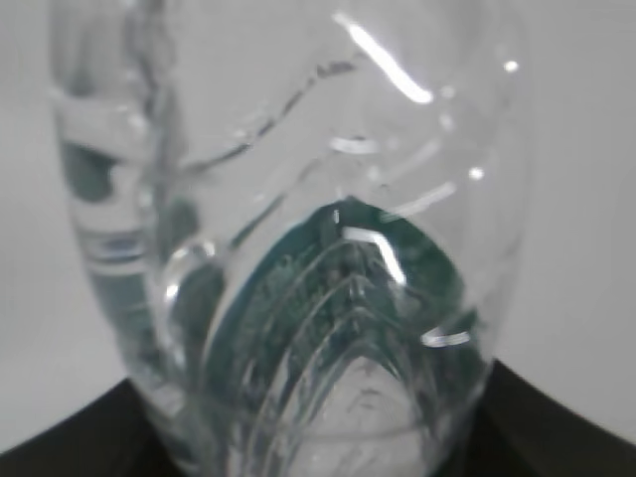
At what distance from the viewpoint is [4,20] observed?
0.22m

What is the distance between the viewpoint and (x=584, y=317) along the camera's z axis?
11.24 inches

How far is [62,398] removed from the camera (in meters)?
0.28

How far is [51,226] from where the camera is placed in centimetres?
26.0

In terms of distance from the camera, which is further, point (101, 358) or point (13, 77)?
point (101, 358)

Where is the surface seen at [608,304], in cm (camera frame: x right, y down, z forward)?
(16.4, 4.8, 28.0)

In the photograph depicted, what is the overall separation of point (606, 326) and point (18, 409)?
321 mm

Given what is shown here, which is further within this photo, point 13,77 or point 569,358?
point 569,358

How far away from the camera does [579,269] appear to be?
0.29 meters

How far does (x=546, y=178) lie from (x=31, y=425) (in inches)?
12.39

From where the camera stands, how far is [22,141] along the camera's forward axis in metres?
0.24

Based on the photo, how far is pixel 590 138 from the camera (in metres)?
0.28

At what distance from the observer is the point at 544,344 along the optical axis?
290 mm

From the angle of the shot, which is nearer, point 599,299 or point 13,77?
point 13,77

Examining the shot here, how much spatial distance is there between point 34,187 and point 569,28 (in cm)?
30.9

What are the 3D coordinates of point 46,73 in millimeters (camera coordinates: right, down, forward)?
(-137, -74, 246)

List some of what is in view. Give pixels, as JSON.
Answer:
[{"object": "bottle", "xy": [318, 239]}]

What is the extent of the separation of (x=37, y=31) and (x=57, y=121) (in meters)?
0.04
